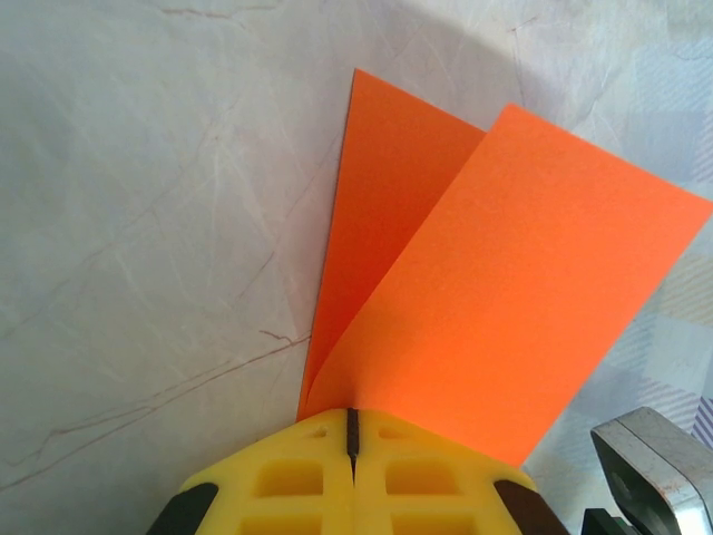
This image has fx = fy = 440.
Tell me how far into the scene the spot at (420, 416) sits, measured from the camera. In cm, please. Reply in plain English.
Answer:
Its depth is about 9.6 cm.
How far back from the lens is the spot at (413, 157) (cm)? Reply in plain English.
Answer:
Its depth is about 8.9 cm.
How far is the spot at (135, 350) from where the picture was taken (cm)? Reply in plain English.
Answer:
It's 6.2 cm away.
From this vantage point, how far off is the spot at (529, 42) (cm)? Reply in plain English.
Answer:
I'd say 11.3 cm.
